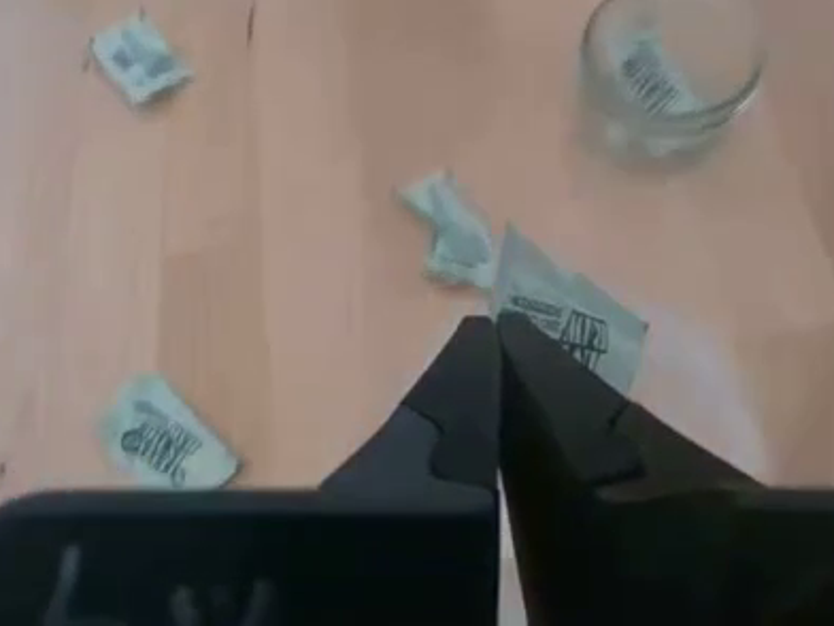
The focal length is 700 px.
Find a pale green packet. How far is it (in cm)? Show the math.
Pixel: (164, 446)
Opposite edges: (134, 473), (194, 416)
Apparent size = √((194 - 134)² + (473 - 416)²) = 83 px
Physical size ≈ 3.1 cm
Distance = focal length · physical size / apparent size = 700 · 3.1 / 83 = 26.1 cm
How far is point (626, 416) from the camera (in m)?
0.071
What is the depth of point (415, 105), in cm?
33.2
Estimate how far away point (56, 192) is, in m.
0.330
